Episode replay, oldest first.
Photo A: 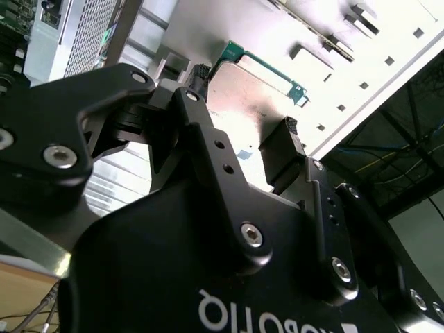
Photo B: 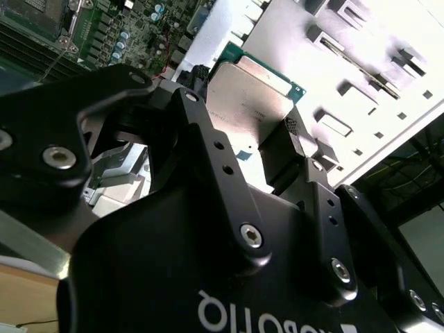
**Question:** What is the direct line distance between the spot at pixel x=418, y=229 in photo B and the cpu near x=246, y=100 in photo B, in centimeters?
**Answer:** 149.8 centimeters

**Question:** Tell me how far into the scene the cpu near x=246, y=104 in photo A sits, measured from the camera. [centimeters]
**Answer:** 14.4 centimeters

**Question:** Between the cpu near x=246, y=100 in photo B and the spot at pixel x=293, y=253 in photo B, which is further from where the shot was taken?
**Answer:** the cpu near x=246, y=100 in photo B

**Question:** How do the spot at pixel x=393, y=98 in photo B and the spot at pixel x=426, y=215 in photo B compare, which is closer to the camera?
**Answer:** the spot at pixel x=393, y=98 in photo B

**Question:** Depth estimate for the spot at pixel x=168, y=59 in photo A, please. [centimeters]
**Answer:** 33.0 centimeters

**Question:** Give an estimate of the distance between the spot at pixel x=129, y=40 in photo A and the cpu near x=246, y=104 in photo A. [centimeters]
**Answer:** 25.3 centimeters

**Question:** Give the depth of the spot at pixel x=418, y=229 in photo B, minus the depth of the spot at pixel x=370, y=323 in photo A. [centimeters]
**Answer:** 119.8 centimeters

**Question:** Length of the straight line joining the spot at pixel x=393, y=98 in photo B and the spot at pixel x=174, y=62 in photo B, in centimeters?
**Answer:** 27.7 centimeters

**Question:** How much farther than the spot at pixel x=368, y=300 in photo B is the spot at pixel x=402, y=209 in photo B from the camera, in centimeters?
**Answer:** 126.7 centimeters

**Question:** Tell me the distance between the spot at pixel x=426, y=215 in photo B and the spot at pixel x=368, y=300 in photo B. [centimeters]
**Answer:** 145.9 centimeters

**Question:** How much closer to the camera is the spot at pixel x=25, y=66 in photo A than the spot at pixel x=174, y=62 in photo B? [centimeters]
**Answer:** 12.7 centimeters

